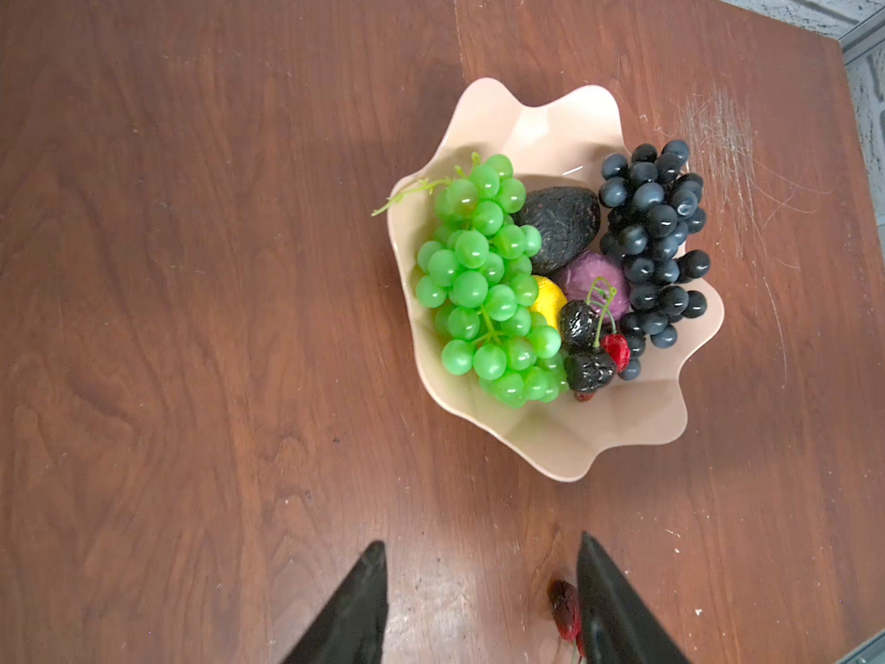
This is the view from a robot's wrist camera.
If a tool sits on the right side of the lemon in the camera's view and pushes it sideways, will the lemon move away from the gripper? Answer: No.
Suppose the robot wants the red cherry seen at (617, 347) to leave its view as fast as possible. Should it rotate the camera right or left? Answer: Left.
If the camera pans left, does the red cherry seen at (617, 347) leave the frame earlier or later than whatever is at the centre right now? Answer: Earlier.
